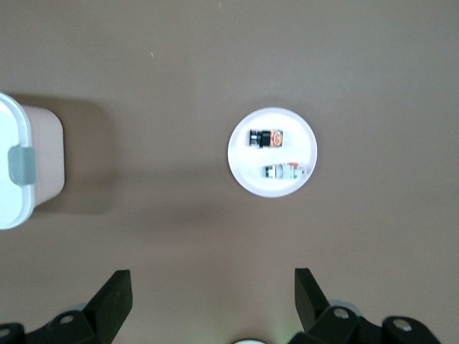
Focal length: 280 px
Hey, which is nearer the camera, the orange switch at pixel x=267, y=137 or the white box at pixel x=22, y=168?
The white box
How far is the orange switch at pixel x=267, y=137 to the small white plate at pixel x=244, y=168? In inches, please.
About 3.2 inches
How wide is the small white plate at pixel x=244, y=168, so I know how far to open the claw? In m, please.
About 0.186 meters
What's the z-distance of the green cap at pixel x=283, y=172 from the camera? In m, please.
About 0.562 meters
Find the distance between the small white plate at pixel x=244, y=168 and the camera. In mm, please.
About 597 millimeters
